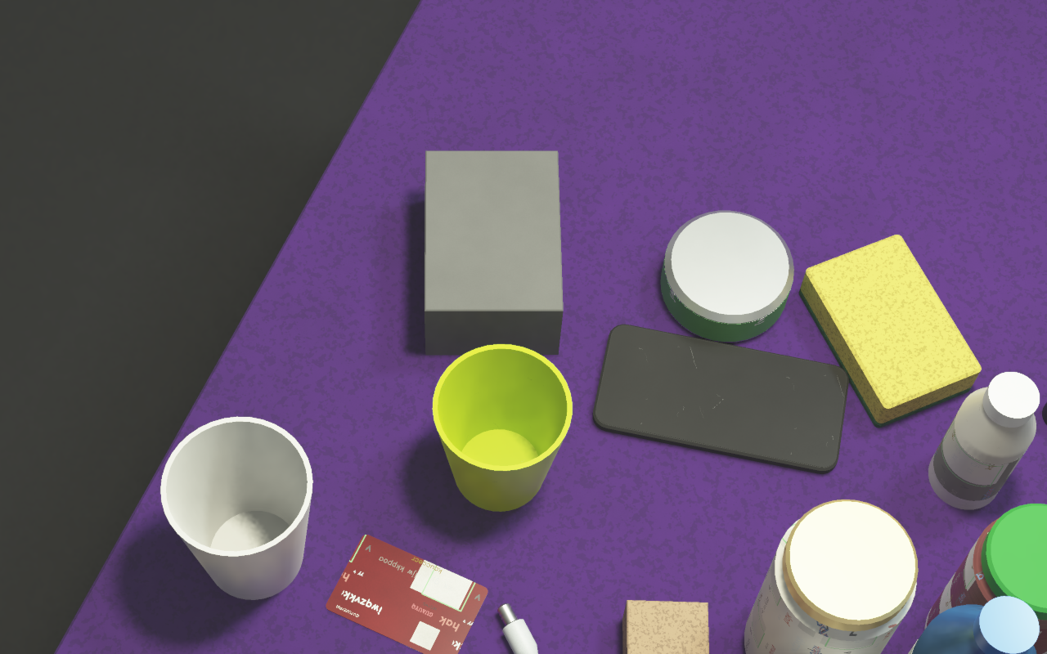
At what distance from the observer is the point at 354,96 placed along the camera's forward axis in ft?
7.83

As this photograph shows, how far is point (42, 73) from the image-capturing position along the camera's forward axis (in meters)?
2.39

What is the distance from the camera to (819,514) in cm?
102.6

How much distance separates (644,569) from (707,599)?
0.04m

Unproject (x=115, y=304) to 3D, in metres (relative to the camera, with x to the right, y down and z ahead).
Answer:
(-0.484, -0.027, 2.237)

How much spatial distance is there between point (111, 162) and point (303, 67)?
0.27 meters

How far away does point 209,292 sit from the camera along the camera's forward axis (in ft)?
7.38

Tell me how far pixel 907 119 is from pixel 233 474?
21.27 inches

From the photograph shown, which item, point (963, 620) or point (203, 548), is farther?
point (203, 548)

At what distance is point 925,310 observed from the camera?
1220 millimetres

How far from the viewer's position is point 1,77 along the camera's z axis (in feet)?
7.82

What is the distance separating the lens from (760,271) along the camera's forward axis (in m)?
1.23

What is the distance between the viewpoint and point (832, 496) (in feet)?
3.91

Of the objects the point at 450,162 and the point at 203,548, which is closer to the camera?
the point at 203,548

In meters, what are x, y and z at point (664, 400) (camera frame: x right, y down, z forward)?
(0.091, 0.048, 1.210)

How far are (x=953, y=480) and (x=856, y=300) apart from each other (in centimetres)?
13.5

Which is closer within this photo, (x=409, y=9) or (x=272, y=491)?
(x=272, y=491)
